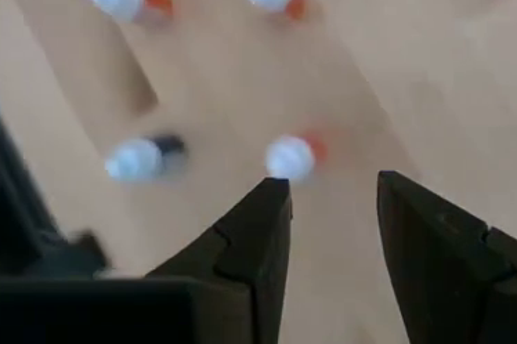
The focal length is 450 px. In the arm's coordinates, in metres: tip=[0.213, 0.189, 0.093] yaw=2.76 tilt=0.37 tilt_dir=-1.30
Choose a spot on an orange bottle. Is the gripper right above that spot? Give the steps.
Orange bottle: pixel (290, 154)
Going straight down, the gripper lands at: (363, 137)
Error right in the picture ~ -0.025 m
Error up in the picture ~ -0.002 m
Picture right, in the arm's axes = (cos(yaw), sin(yaw)) = (cos(2.76), sin(2.76)) = (-0.928, 0.372)
Picture up, in the arm's axes = (-sin(yaw), cos(yaw)) = (-0.372, -0.928)
Move = error right * picture right + error up * picture up = -0.025 * (-0.928, 0.372) + (-0.002) * (-0.372, -0.928) = (0.024, -0.007) m
Target = tip + move = (0.213, 0.189) + (0.024, -0.007) = (0.237, 0.182) m
Distance to move = sqrt(0.024**2 + (-0.007)**2) = 0.025 m
Lined up (within 0.02 m)? 0.025 >= 0.02, so no
